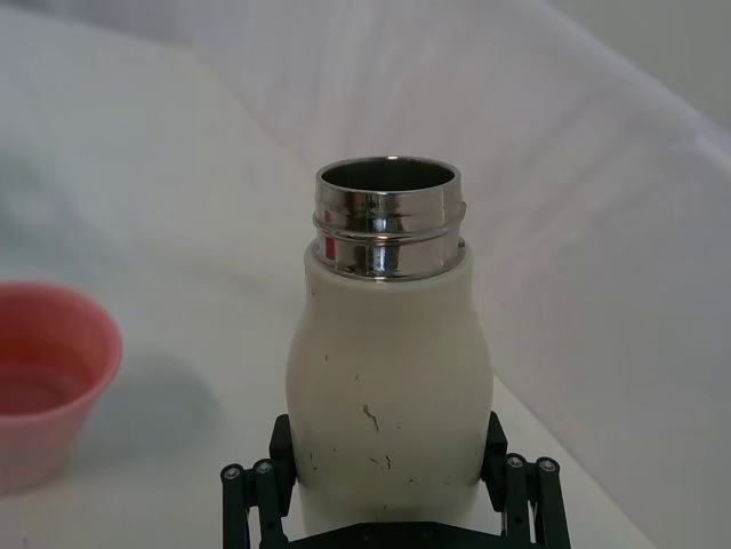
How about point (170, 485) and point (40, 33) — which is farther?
point (40, 33)

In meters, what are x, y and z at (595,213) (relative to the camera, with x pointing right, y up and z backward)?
(0.201, 0.061, -0.398)

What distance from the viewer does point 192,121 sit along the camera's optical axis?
0.530m

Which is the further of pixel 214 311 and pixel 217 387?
pixel 214 311

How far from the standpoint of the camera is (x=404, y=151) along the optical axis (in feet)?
1.625

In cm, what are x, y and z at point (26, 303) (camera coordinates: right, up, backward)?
(-15.2, -1.0, -19.8)

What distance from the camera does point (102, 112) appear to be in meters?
0.453

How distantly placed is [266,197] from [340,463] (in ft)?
1.343

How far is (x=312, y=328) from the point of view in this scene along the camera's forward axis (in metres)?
0.130

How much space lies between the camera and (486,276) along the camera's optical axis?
0.476 meters

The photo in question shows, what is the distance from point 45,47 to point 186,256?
32.2 centimetres

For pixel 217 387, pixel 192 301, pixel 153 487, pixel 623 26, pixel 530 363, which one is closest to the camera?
pixel 153 487

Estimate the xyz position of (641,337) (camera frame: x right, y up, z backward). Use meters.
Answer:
(0.244, -0.050, -0.399)

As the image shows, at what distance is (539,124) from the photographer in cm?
40.8

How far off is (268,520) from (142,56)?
63.1 centimetres

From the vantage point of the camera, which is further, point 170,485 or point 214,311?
point 214,311

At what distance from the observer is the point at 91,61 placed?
51.0 cm

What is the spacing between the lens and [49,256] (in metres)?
0.306

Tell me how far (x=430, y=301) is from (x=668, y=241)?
34.5 cm

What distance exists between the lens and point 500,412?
454 mm

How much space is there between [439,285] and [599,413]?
403 mm

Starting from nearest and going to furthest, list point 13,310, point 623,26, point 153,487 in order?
point 13,310, point 153,487, point 623,26

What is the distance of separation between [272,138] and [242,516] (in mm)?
550
